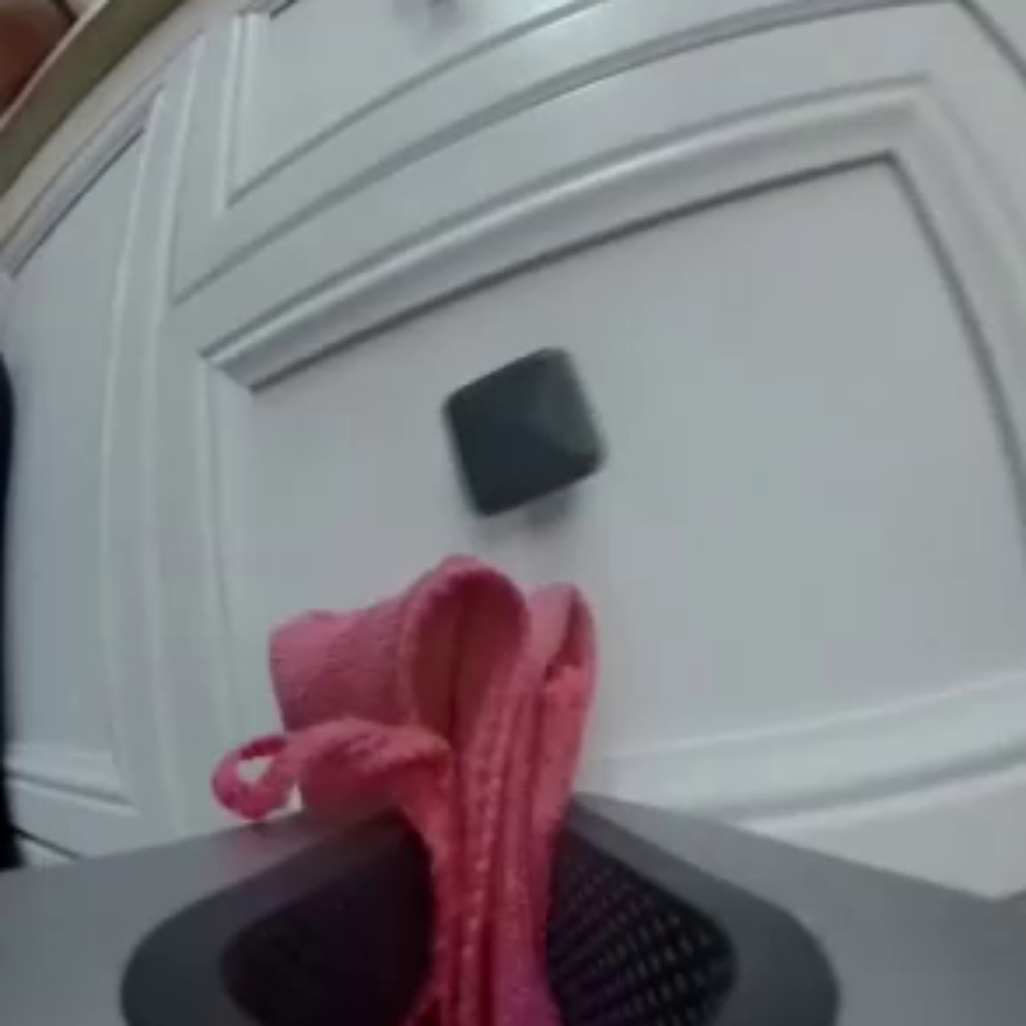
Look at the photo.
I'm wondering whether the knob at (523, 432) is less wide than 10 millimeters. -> no
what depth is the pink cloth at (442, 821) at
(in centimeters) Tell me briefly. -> The pink cloth at (442, 821) has a depth from the camera of 8.7 centimeters.
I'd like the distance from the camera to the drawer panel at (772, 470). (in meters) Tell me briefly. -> Looking through the camera, the drawer panel at (772, 470) is about 0.102 meters away.
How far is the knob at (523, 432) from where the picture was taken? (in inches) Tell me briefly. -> Along the camera's viewing axis, the knob at (523, 432) is 4.2 inches out.
